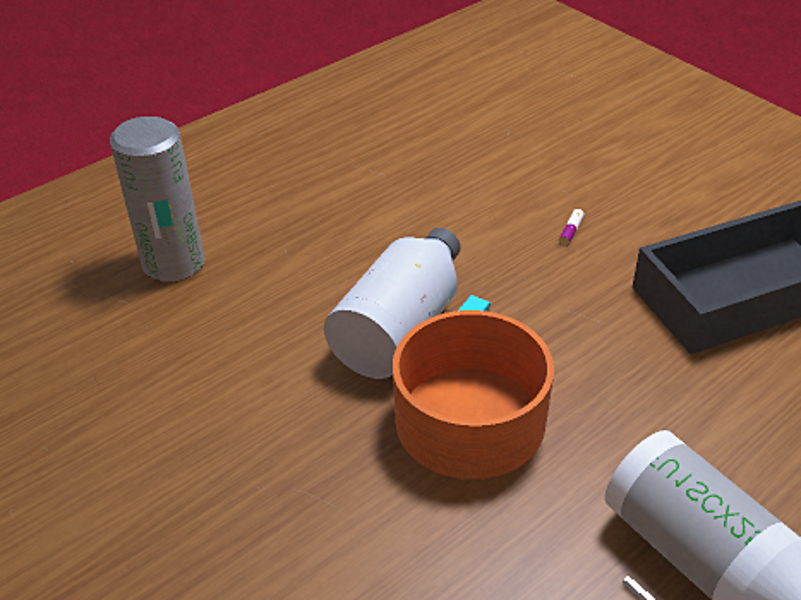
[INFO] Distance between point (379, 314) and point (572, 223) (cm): 24.7 centimetres
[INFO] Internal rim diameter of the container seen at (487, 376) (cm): 10.4 centimetres
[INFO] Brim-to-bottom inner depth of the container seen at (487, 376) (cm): 5.7 centimetres
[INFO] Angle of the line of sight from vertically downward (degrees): 48 deg
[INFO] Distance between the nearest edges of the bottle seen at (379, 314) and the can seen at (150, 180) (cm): 15.1 centimetres
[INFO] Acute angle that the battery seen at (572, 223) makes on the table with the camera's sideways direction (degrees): 66 deg
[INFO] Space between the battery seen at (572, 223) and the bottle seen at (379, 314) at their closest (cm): 10.3 centimetres
